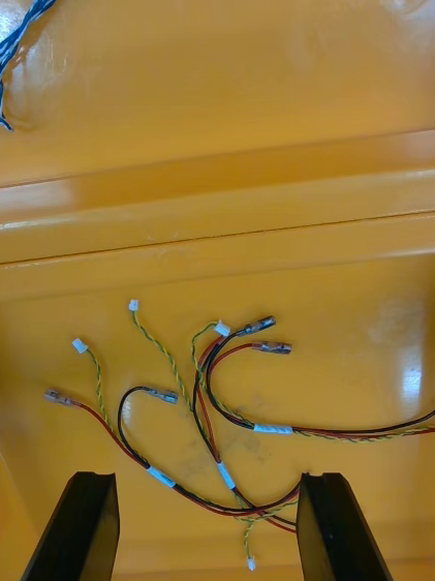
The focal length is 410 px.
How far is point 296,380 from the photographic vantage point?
24.2 centimetres

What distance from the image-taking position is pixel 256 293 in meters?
0.219

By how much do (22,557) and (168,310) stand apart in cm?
22.0

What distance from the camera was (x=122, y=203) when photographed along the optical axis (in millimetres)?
141

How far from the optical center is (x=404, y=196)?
0.442 feet

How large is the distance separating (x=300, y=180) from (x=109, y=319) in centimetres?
13.5

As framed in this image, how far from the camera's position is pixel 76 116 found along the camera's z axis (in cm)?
18.2

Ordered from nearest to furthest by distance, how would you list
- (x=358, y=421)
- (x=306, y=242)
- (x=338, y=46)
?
1. (x=306, y=242)
2. (x=338, y=46)
3. (x=358, y=421)

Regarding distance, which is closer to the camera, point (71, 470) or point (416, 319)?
point (416, 319)

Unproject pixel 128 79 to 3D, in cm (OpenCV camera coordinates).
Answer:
(-3.9, -9.2, 17.6)

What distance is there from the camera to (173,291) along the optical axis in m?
0.218

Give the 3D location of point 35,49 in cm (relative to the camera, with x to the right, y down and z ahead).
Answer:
(-7.8, -10.3, 17.1)

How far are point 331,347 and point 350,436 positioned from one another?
0.068 m

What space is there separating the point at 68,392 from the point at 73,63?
0.178m

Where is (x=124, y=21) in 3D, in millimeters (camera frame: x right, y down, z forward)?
(-39, -112, 167)

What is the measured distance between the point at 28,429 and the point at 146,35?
23.5cm

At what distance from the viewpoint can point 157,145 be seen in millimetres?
187

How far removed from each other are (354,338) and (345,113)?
119 mm

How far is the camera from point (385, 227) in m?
0.139

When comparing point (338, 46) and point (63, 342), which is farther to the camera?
point (63, 342)

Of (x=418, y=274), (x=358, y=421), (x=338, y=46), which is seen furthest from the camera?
(x=358, y=421)

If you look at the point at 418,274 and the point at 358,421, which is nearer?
the point at 418,274

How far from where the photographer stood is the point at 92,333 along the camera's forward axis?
9.00 inches
